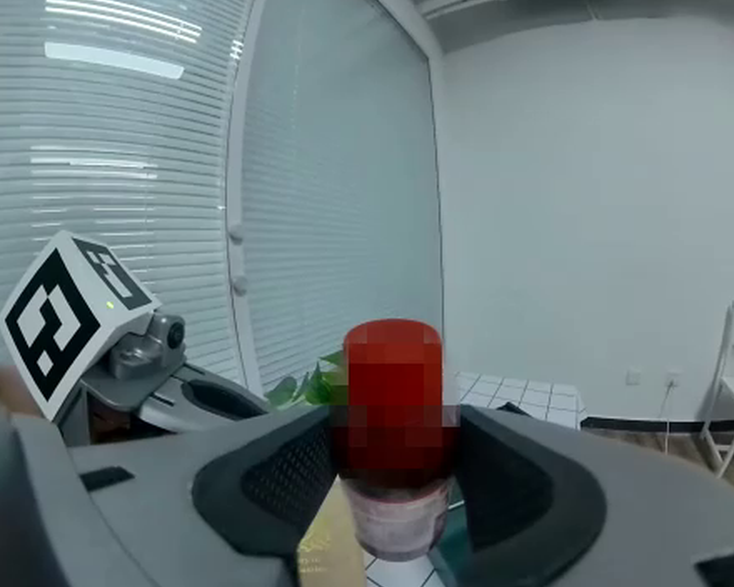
In this image, the depth of the red cap at pixel (x=394, y=366) is roughly 0.090 metres.
The spot at (x=586, y=250) sits 1.048 metres from the camera.
distance from the red cap at pixel (x=394, y=366) to the spot at (x=614, y=145) is roughly 1.753 metres
